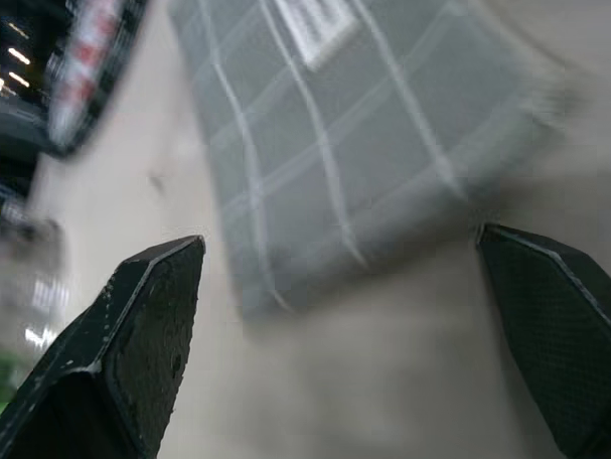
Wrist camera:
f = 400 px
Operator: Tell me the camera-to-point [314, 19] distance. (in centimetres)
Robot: Roughly 15.1 cm
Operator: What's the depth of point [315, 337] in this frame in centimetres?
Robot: Roughly 12.5 cm
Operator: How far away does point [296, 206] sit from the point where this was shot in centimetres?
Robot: Roughly 13.7 cm
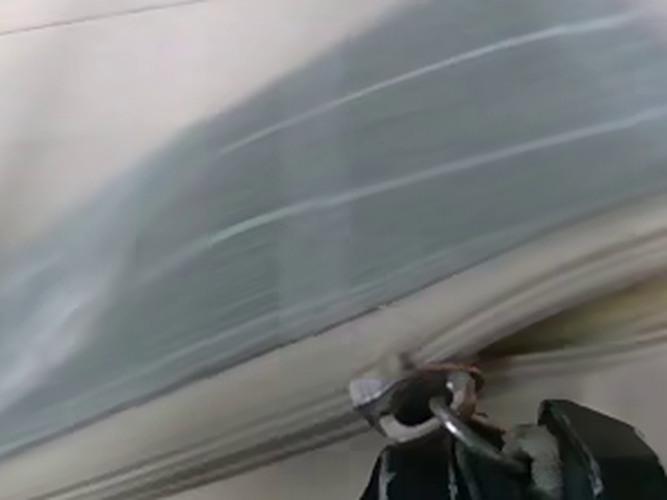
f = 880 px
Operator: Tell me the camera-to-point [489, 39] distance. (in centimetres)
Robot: Roughly 13.9 cm
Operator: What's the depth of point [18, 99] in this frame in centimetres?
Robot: Roughly 24.5 cm
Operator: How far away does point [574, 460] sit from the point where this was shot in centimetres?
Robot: Roughly 7.5 cm
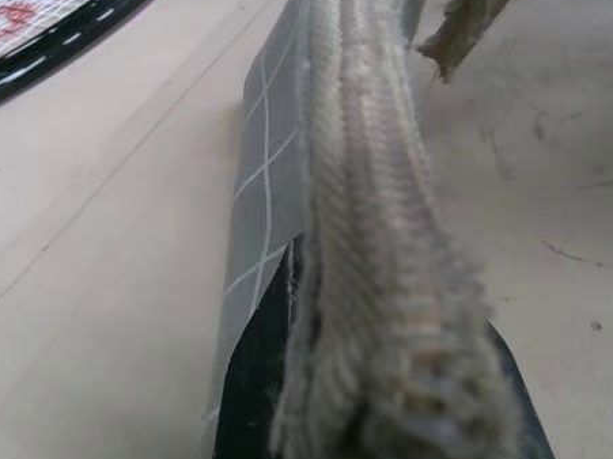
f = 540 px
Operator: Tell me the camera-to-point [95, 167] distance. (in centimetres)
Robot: Roughly 24.4 cm
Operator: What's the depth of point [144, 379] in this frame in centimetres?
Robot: Roughly 15.9 cm
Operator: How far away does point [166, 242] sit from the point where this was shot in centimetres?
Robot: Roughly 19.6 cm
